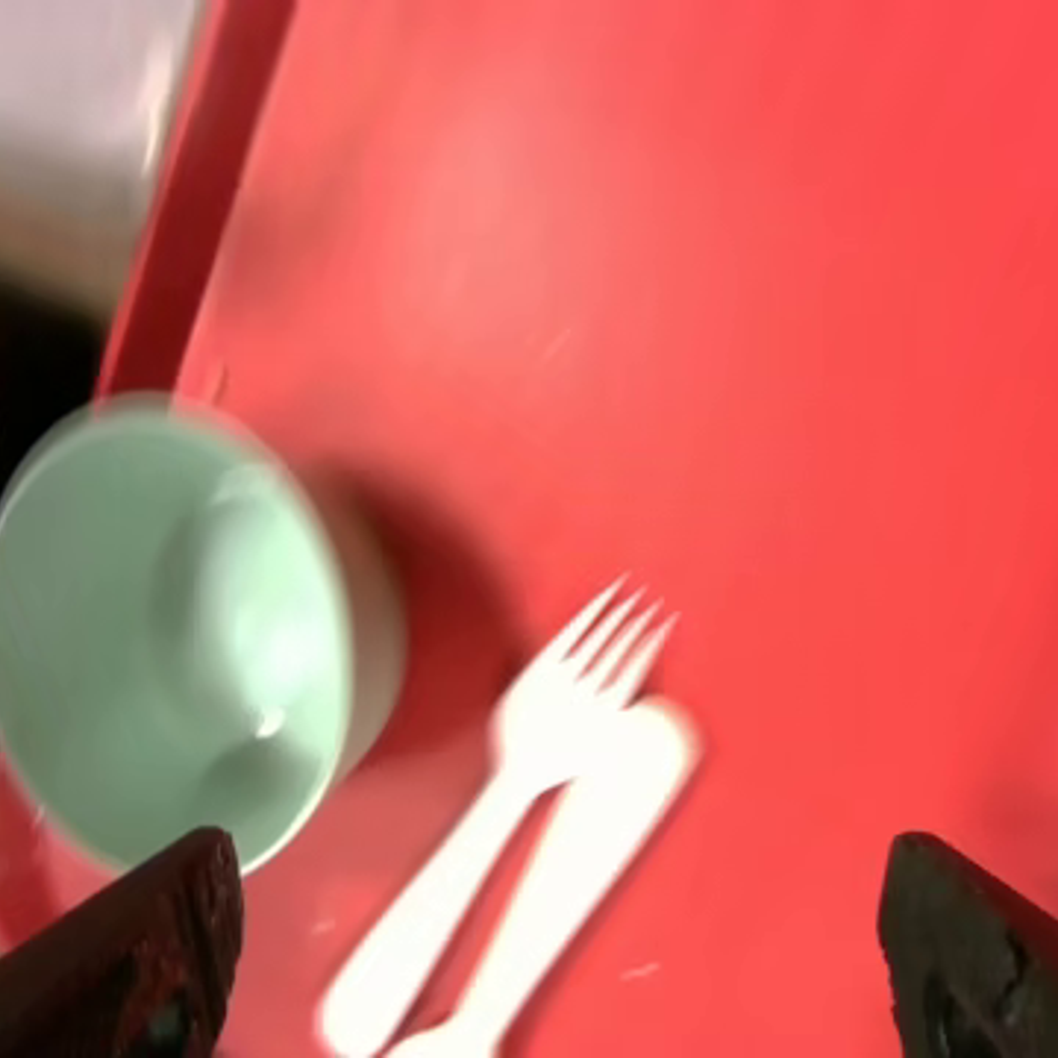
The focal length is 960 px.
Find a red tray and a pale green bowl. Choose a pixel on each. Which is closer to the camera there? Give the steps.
Red tray: pixel (938, 324), depth ~ 20.6 cm
Pale green bowl: pixel (189, 615), depth ~ 28.3 cm
Compare the depths: 20.6 < 28.3
Closer to the camera: red tray
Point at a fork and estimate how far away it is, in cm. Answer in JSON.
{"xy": [580, 680], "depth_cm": 24.0}
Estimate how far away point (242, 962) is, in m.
0.29
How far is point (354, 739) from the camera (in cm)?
22.9
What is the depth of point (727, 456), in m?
0.22
